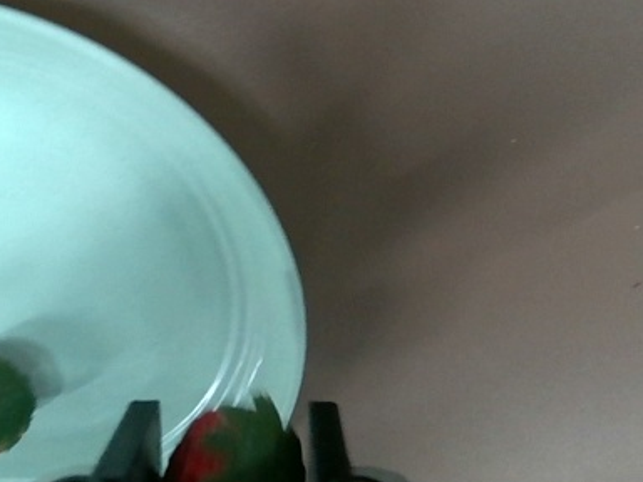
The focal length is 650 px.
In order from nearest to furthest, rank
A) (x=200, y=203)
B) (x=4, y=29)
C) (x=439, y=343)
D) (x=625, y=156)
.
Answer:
1. (x=4, y=29)
2. (x=200, y=203)
3. (x=625, y=156)
4. (x=439, y=343)

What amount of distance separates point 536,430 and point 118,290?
0.533ft

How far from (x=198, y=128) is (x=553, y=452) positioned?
18.9 cm

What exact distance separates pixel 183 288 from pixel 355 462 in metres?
0.10

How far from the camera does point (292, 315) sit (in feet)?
0.62

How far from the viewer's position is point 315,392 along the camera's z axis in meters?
0.23

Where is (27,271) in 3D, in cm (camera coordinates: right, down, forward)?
(-9.0, 1.0, 19.3)

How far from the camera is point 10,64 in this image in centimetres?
15.9

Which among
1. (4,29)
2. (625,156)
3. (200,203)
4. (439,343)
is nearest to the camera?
(4,29)

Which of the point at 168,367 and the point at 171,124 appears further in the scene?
the point at 168,367

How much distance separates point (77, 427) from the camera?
221 mm

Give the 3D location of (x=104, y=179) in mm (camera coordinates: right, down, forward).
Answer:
(-62, -17, 181)

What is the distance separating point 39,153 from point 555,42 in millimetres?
148

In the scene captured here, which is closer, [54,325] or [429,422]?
[54,325]

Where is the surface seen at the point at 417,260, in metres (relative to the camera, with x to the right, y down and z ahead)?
(0.030, 0.006, 0.211)

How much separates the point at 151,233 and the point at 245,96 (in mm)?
49

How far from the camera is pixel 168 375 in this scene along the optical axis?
0.21 metres

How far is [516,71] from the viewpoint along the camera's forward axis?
185mm

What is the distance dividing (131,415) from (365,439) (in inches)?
4.56

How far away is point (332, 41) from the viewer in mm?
174

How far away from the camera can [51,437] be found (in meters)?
0.22

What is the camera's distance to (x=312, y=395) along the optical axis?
0.766ft

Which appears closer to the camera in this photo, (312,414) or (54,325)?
(312,414)
